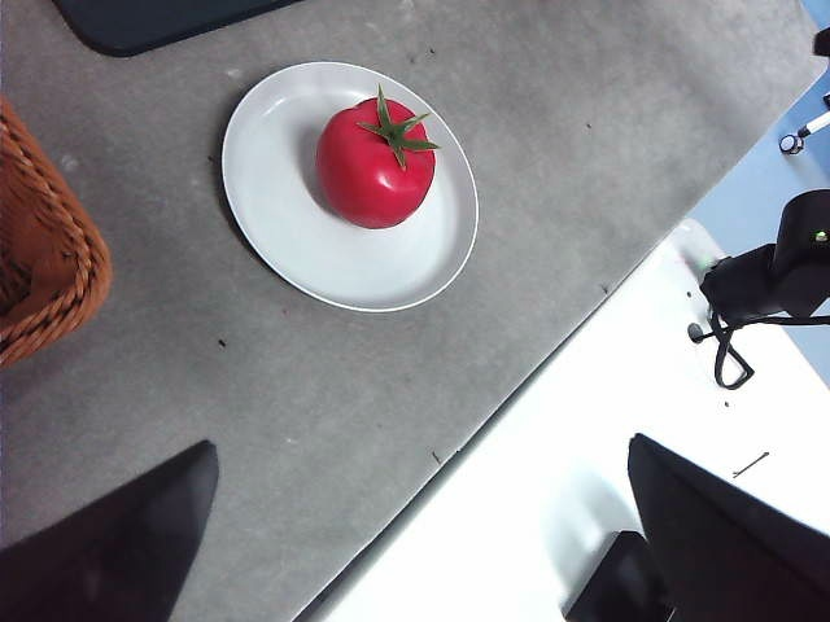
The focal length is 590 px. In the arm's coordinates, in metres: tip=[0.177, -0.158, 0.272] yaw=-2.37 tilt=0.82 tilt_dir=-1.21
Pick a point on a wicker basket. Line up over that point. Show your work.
Wicker basket: at (40, 246)
Going straight down, the gripper lands at: (257, 513)
Error right in the image ≈ -0.123 m
Error up in the image ≈ 0.121 m
Image right, in the arm's axes = (cos(yaw), sin(yaw)) = (cos(-2.37), sin(-2.37)) = (-0.717, -0.697)
Image up, in the arm's axes = (-sin(yaw), cos(yaw)) = (0.697, -0.717)
Move = error right × image right + error up × image up = -0.123 × (-0.717, -0.697) + 0.121 × (0.697, -0.717) = (0.173, -0.001) m
New position = tip + move = (0.177, -0.158) + (0.173, -0.001) = (0.350, -0.159) m
Length of the move = √(0.173² + (-0.001)²) = 0.173 m
Lined up to begin with (within 0.02 m)? 0.173 ≥ 0.02, so no
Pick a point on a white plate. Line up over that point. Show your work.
White plate: at (291, 233)
Going straight down, the gripper lands at: (257, 513)
Error right in the image ≈ 0.003 m
Error up in the image ≈ 0.176 m
Image right, in the arm's axes = (cos(yaw), sin(yaw)) = (cos(-2.37), sin(-2.37)) = (-0.717, -0.697)
Image up, in the arm's axes = (-sin(yaw), cos(yaw)) = (0.697, -0.717)
Move = error right × image right + error up × image up = 0.003 × (-0.717, -0.697) + 0.176 × (0.697, -0.717) = (0.121, -0.128) m
New position = tip + move = (0.177, -0.158) + (0.121, -0.128) = (0.298, -0.286) m
Length of the move = √(0.121² + (-0.128)²) = 0.176 m
Lined up to begin with (within 0.02 m)? 0.176 ≥ 0.02, so no
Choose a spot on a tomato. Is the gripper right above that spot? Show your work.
Tomato: at (375, 165)
Going straight down, the gripper lands at: (257, 513)
Error right in the image ≈ 0.041 m
Error up in the image ≈ 0.200 m
Image right, in the arm's axes = (cos(yaw), sin(yaw)) = (cos(-2.37), sin(-2.37)) = (-0.717, -0.697)
Image up, in the arm's axes = (-sin(yaw), cos(yaw)) = (0.697, -0.717)
Move = error right × image right + error up × image up = 0.041 × (-0.717, -0.697) + 0.200 × (0.697, -0.717) = (0.110, -0.172) m
New position = tip + move = (0.177, -0.158) + (0.110, -0.172) = (0.287, -0.330) m
Length of the move = √(0.110² + (-0.172)²) = 0.204 m
Lined up (within 0.02 m)? 0.204 ≥ 0.02, so no
